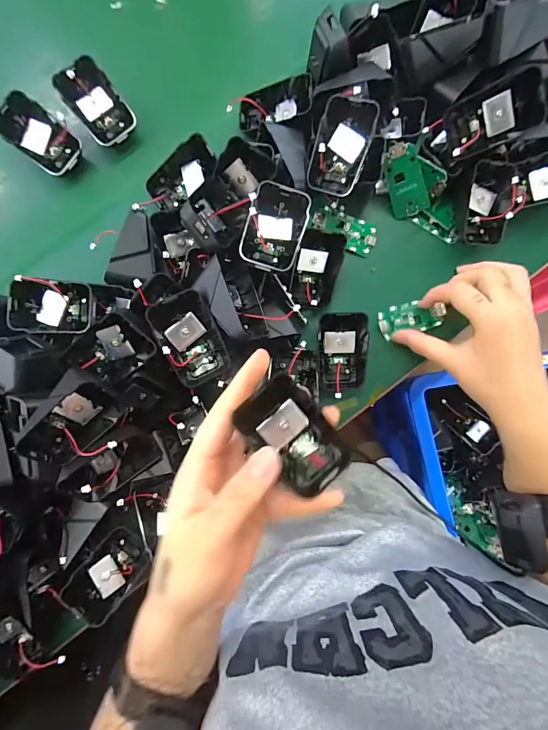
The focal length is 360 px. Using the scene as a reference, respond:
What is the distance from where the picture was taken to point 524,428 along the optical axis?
0.954 feet

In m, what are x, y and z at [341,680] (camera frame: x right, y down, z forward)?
(0.040, 0.186, 0.209)

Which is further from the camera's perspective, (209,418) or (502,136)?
(502,136)

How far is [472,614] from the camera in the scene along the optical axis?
230 millimetres

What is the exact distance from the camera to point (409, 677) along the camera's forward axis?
202mm

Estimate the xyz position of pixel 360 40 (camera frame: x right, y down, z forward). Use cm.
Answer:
(7.5, -28.1, 30.7)

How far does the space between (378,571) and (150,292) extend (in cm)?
29.9

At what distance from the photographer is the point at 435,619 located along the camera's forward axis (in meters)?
0.234

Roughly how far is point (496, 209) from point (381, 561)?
341mm

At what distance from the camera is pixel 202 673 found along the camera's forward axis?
24.8 cm

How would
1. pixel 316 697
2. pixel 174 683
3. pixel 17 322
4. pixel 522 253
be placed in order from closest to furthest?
pixel 316 697 → pixel 174 683 → pixel 17 322 → pixel 522 253

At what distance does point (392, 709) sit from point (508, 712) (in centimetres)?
5.6

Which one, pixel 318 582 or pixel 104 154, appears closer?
pixel 318 582

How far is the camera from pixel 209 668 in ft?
0.836

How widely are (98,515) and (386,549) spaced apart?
258mm

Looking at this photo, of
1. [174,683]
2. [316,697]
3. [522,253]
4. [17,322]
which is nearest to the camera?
[316,697]

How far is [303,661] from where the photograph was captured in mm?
225

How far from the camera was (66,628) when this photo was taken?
0.320 meters

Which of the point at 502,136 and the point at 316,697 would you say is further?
the point at 502,136

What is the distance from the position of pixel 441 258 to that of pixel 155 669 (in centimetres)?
40.8

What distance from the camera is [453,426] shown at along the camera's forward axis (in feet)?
1.735

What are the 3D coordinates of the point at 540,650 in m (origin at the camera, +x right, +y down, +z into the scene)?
(0.150, 0.161, 0.200)

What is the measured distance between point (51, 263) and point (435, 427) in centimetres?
51.8
